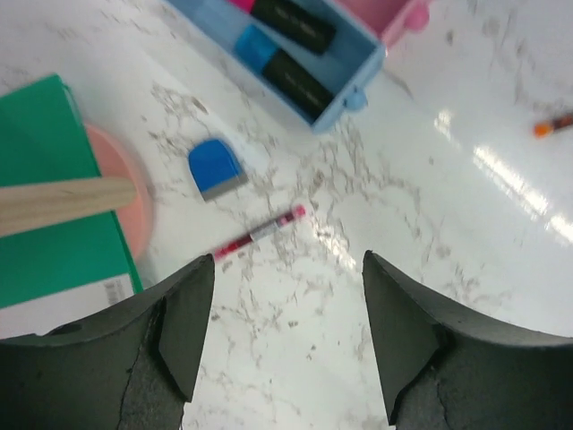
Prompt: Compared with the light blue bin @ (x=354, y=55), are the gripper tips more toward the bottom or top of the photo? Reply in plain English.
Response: The gripper tips are closer to the bottom edge than the light blue bin @ (x=354, y=55).

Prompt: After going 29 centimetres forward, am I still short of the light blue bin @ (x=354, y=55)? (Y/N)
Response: N

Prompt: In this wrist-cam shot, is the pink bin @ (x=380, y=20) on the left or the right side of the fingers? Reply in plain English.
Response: The pink bin @ (x=380, y=20)? right.

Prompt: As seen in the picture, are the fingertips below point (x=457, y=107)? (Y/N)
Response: Y.

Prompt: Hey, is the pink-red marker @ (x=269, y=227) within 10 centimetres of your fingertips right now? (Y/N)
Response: N

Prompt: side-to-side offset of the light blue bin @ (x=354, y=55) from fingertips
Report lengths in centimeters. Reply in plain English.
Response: Close to 5.7 centimetres right.

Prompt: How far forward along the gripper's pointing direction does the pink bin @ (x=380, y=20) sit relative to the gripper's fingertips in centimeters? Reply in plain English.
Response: Estimated 23.7 centimetres.

